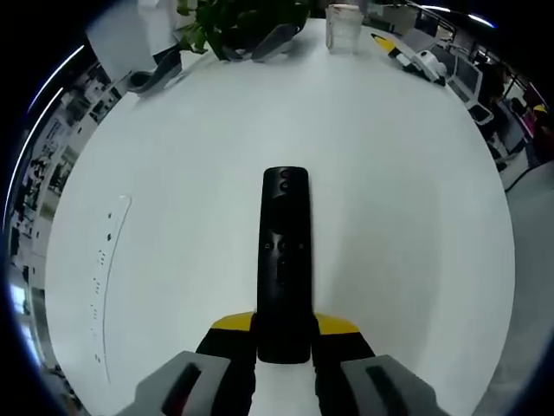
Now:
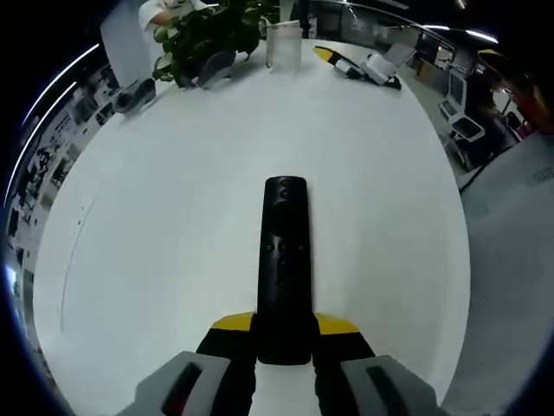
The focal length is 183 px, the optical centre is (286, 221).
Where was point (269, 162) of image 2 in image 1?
[408, 163]
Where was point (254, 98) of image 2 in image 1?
[340, 81]
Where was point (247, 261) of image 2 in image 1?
[425, 262]
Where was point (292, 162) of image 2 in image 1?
[423, 165]
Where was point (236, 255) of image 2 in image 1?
[417, 258]
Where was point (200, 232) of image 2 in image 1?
[379, 241]
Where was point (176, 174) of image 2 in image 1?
[304, 165]
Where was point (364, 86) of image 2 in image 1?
[420, 81]
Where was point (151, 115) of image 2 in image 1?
[190, 90]
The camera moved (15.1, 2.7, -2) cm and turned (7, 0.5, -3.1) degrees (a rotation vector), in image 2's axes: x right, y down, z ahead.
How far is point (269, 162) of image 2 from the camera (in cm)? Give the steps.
Same point in image 1: (408, 163)
Lens distortion: too large to triangulate
Depth by eye ≈ 18.6 cm
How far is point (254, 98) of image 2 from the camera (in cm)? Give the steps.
Same point in image 1: (340, 81)
Lens distortion: too large to triangulate
Depth by eye ≈ 26.3 cm
